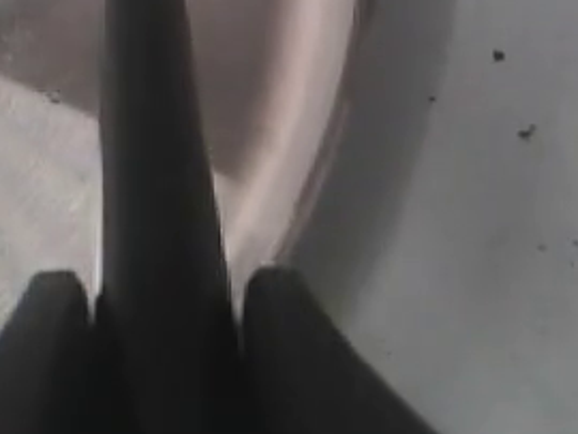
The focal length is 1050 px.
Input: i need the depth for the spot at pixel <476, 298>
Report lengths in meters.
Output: approx. 0.186 m
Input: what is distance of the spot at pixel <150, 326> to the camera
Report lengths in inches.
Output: approx. 4.3 in
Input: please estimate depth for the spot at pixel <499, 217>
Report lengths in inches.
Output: approx. 7.4 in
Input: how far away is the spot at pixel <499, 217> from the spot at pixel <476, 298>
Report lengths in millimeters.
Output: approx. 14 mm
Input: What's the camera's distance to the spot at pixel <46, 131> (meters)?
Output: approx. 0.235 m
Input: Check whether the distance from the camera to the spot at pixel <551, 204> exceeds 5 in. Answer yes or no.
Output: yes
